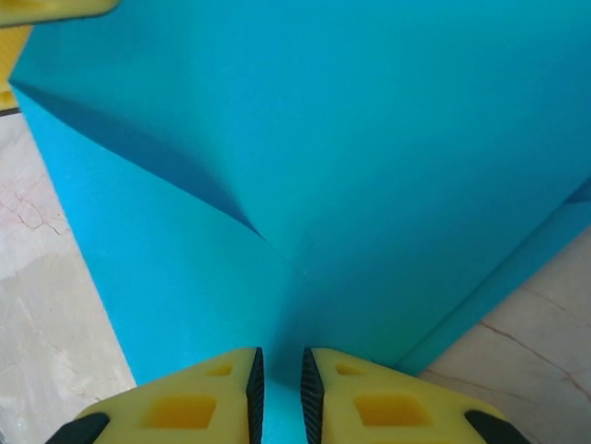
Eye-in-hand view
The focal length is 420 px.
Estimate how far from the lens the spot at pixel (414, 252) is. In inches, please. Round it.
That's 3in.
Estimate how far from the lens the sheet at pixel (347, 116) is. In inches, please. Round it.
That's 3in.
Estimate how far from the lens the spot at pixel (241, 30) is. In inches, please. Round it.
That's 3in.
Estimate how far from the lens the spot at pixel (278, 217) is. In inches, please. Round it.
That's 3in.
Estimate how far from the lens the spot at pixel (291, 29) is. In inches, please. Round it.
That's 3in.
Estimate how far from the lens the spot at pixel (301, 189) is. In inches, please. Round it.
That's 3in.
